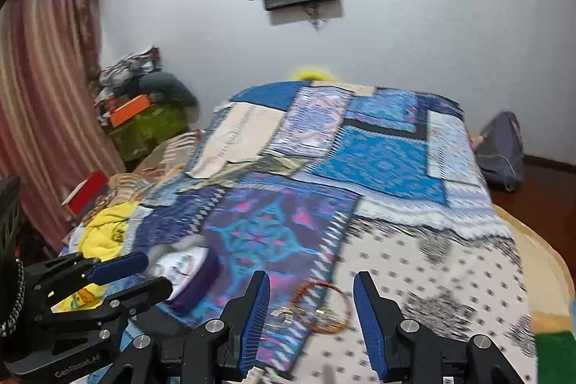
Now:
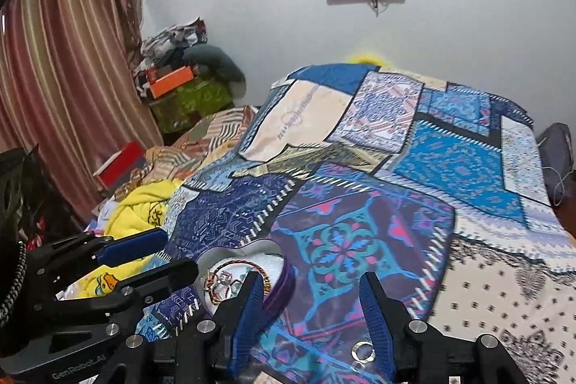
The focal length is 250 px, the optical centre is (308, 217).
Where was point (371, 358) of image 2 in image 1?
[285, 324]
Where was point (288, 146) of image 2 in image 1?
[228, 163]
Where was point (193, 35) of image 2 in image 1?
[149, 63]
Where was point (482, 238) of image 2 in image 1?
[385, 216]
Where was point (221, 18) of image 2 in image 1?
[175, 45]
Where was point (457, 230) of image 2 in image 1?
[357, 212]
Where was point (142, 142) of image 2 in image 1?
[105, 171]
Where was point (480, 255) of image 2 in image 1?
[378, 230]
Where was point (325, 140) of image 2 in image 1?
[259, 154]
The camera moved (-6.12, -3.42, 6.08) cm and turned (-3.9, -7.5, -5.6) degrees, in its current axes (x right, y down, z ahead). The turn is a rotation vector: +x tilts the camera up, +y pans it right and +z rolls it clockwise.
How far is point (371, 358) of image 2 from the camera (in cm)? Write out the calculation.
Same point in image 1: (285, 324)
Lens distortion: too large to triangulate
Depth by eye ≈ 18.9 cm
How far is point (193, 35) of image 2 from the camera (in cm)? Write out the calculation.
Same point in image 1: (149, 63)
Lens distortion: too large to triangulate
Depth by eye ≈ 118.1 cm
